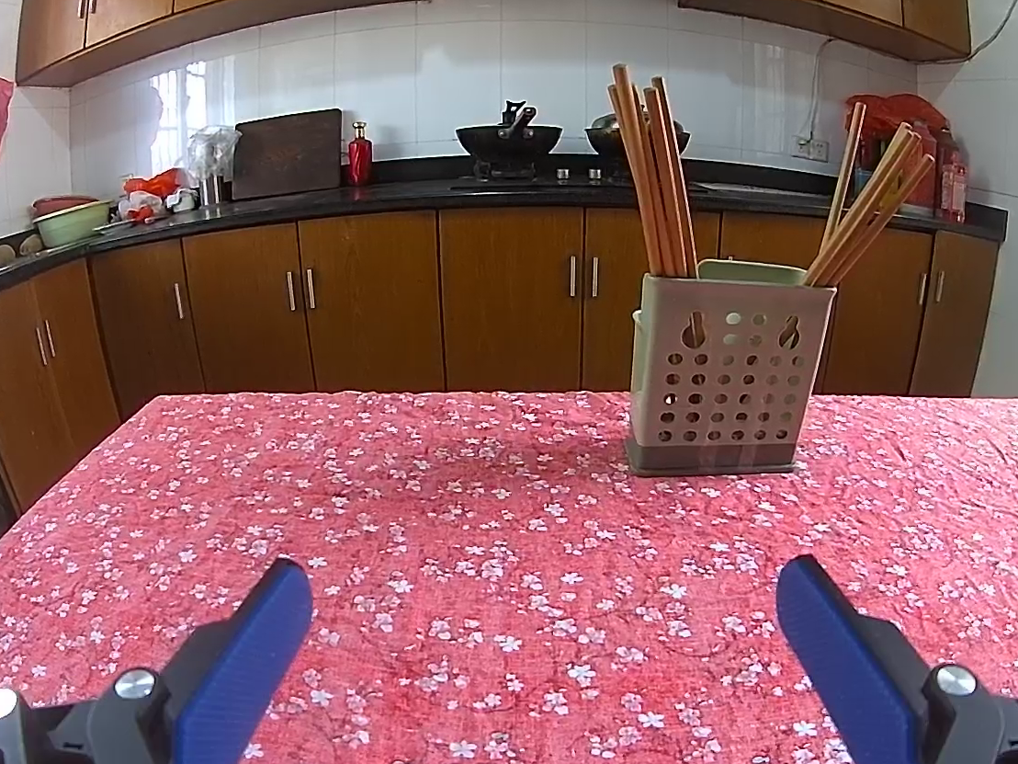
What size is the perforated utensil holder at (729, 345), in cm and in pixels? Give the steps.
Real size: about 15.6 cm
Edge pixels: (723, 473), (737, 261)
Size in the image = sqrt((737 - 723)^2 + (473 - 261)^2) = 212 px
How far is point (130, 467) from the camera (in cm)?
37.9
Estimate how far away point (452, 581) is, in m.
0.29
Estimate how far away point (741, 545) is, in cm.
32.3
